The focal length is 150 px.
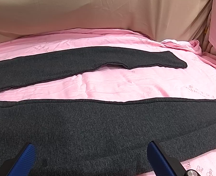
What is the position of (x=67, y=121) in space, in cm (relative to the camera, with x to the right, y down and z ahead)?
(-5.4, 4.5, 19.2)

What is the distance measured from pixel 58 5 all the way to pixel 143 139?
0.425m

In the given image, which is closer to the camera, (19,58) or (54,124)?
(54,124)

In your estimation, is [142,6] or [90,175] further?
[142,6]

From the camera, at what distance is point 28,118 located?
18.5 centimetres

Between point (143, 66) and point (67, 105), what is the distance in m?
0.227

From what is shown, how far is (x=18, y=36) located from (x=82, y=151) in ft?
1.510

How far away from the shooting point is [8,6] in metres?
0.321

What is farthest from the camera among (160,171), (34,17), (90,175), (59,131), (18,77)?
(34,17)

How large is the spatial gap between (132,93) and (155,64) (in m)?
0.151

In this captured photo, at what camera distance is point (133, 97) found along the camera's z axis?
26.4 cm

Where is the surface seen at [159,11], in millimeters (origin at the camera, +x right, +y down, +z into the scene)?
(182, -268, 450)

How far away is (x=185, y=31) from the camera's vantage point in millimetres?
511

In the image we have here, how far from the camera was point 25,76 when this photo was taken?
289mm

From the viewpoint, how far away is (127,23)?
20.06 inches

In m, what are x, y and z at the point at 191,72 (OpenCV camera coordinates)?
(0.243, -0.051, 0.381)

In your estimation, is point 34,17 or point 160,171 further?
point 34,17

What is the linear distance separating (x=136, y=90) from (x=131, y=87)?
1.3cm

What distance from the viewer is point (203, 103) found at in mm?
246

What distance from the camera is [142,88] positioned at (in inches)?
11.40

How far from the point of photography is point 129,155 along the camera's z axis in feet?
0.512

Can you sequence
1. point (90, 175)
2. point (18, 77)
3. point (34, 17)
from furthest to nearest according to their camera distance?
point (34, 17), point (18, 77), point (90, 175)

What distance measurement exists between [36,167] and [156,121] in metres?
0.170
